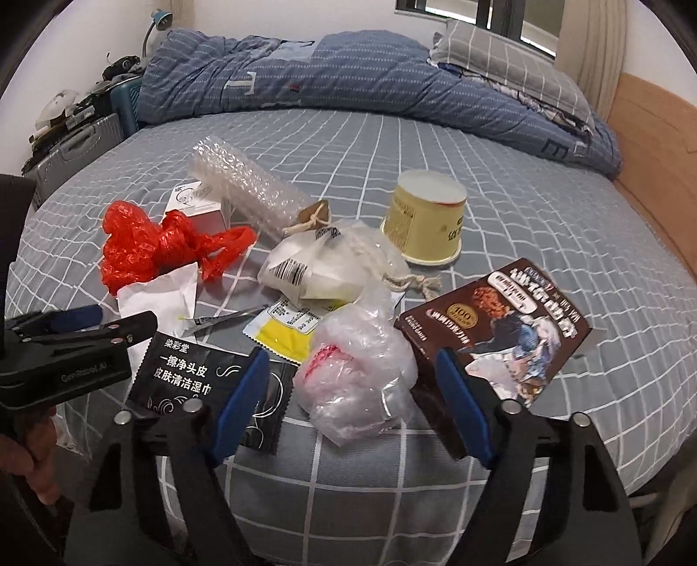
The white drawstring pouch near (322, 270) has a depth from the camera of 18.9 cm.
The camera's distance to the brown snack box near (500, 330) comes out to 14.5 cm.
The segment joining the blue quilt near (348, 78) and the yellow paper cup near (424, 217) has a length of 69.0 cm.
The yellow sachet near (283, 330) sits 18.4 cm from the camera.
